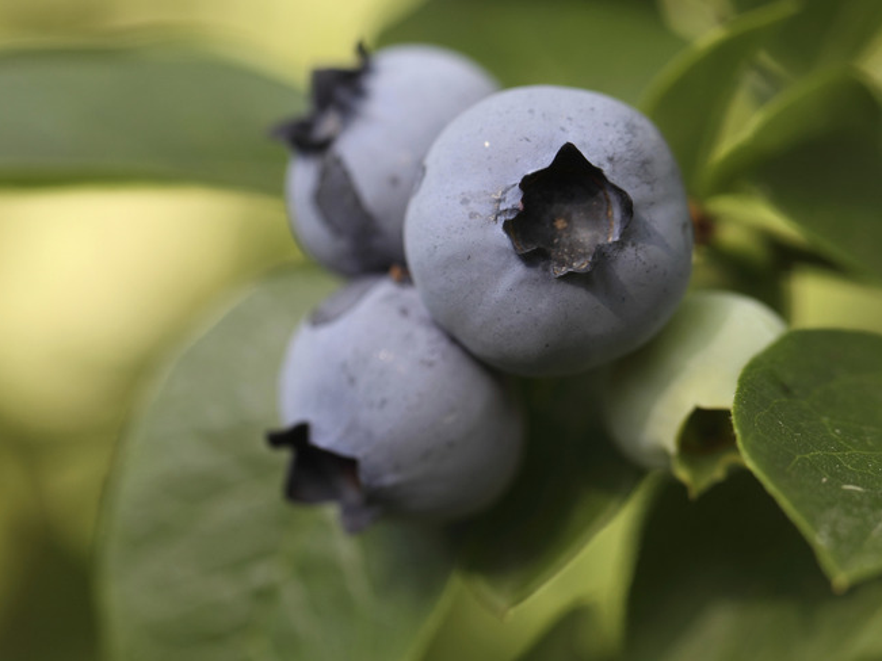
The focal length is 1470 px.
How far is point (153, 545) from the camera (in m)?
0.097
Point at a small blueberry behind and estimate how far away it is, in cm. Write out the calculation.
Location: (393, 412)
Opposite edges: (298, 328), (491, 501)
Apparent size = √((491 − 298)² + (501 − 328)²) = 259 px
Actual size ≈ 1.4 cm
Distance = focal length × actual size ÷ apparent size = 1470 × 1.4 ÷ 259 = 7.9 cm
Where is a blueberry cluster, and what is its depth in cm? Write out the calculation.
Location: (459, 272)
Opposite edges: (342, 516), (553, 90)
Apparent size = √((553 − 342)² + (516 − 90)²) = 475 px
Actual size ≈ 2.5 cm
Distance = focal length × actual size ÷ apparent size = 1470 × 2.5 ÷ 475 = 7.7 cm
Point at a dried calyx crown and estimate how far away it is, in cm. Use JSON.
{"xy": [567, 214], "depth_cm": 7.0}
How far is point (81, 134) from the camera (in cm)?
10.4
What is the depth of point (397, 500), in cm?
7.9
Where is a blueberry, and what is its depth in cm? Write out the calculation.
Location: (549, 230)
Opposite edges: (538, 87), (562, 371)
Apparent size = √((562 − 538)² + (371 − 87)²) = 285 px
Actual size ≈ 1.4 cm
Distance = focal length × actual size ÷ apparent size = 1470 × 1.4 ÷ 285 = 7.2 cm
